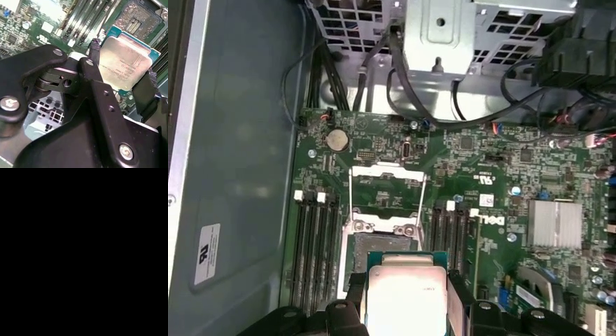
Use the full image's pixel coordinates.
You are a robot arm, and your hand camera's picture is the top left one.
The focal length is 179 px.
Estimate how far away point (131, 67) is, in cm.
14.5
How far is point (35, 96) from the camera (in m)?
0.10
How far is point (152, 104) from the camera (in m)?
0.13
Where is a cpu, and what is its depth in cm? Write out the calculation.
Position in the image: (129, 58)
Edges: (100, 48), (143, 74)
Span in the image = √((143 - 100)² + (74 - 48)²) = 50 px
Physical span ≈ 4.2 cm
Distance from the camera = focal length × physical span / span in the image = 179 × 4.2 / 50 = 15.0 cm
